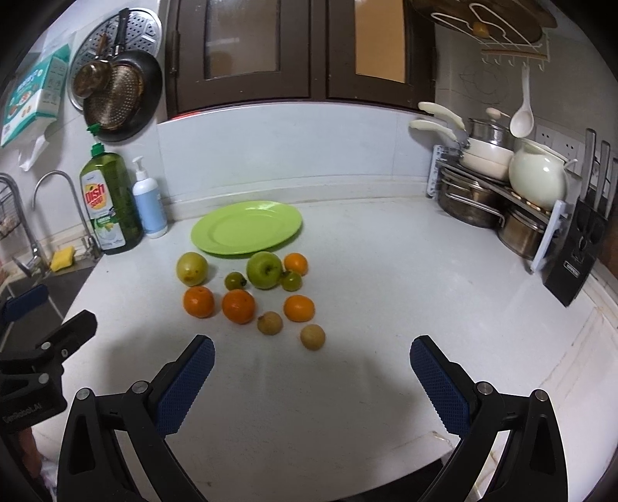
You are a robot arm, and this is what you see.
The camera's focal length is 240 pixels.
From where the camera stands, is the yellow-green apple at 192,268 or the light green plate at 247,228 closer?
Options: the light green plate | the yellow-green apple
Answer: the yellow-green apple
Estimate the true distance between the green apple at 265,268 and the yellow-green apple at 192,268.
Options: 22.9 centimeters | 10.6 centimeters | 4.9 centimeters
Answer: 10.6 centimeters
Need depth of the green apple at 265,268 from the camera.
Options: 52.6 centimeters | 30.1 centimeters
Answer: 30.1 centimeters
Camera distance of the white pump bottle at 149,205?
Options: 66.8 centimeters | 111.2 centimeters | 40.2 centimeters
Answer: 40.2 centimeters
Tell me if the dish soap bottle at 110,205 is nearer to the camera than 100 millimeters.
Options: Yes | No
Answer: No
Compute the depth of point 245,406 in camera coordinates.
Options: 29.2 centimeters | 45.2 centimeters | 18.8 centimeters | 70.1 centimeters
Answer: 18.8 centimeters
